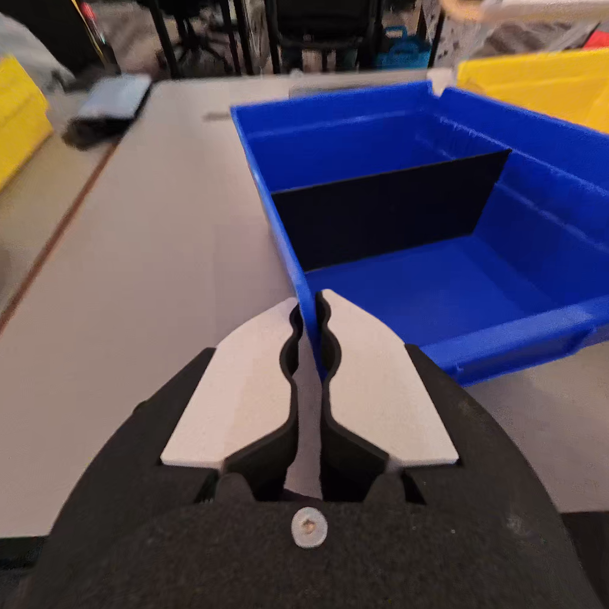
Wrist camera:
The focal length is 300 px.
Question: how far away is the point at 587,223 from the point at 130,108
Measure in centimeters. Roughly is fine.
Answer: About 66 centimeters.

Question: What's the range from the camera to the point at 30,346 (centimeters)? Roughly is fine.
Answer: About 28 centimeters.

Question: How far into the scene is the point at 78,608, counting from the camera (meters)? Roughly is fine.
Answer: About 0.04 meters.

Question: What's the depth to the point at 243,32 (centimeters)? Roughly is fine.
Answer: About 215 centimeters.

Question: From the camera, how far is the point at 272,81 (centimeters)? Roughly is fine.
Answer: About 63 centimeters.

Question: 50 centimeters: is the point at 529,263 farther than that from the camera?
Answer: No.

